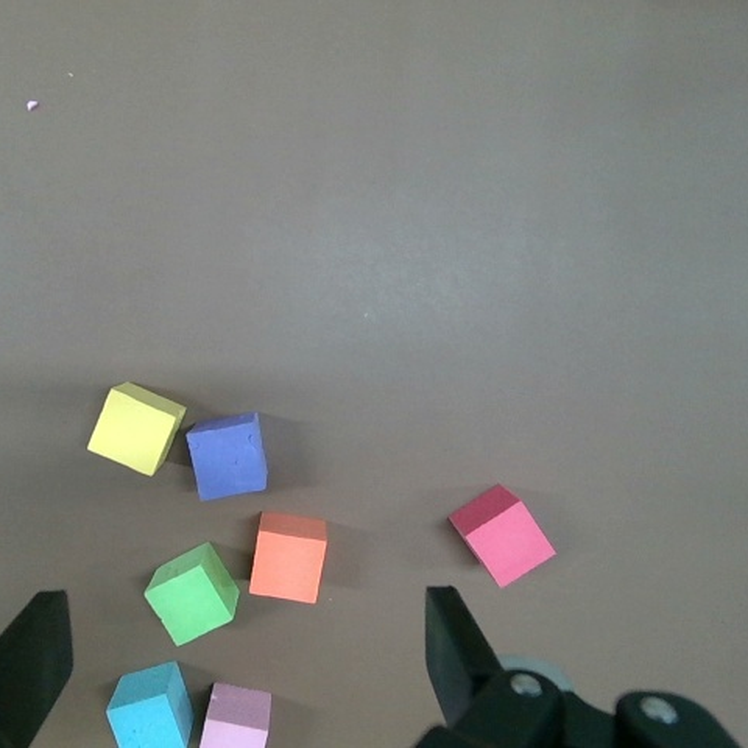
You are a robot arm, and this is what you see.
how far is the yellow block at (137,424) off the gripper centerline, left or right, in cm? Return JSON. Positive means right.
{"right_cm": -12}
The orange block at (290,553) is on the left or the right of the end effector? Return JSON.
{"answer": "right"}
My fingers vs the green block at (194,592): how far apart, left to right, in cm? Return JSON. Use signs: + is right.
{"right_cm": -7}
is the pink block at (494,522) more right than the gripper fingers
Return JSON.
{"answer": true}
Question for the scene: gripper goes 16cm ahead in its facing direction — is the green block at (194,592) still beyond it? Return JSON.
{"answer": true}
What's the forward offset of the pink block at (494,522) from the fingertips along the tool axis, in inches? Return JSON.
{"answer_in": 14}
